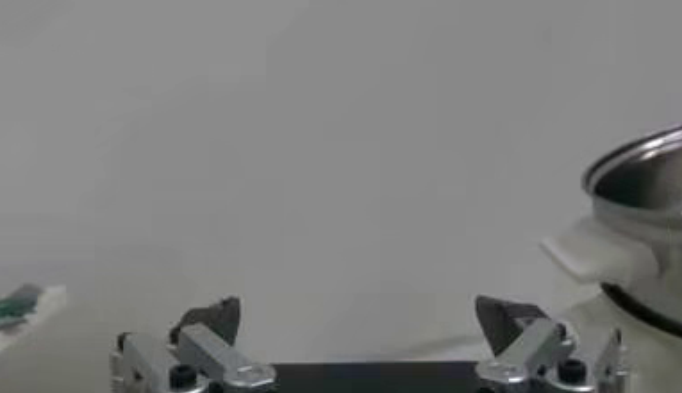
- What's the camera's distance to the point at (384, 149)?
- 0.665 meters
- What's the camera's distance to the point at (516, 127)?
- 0.660 meters
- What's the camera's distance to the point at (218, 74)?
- 0.645 meters
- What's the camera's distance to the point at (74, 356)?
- 0.724 meters
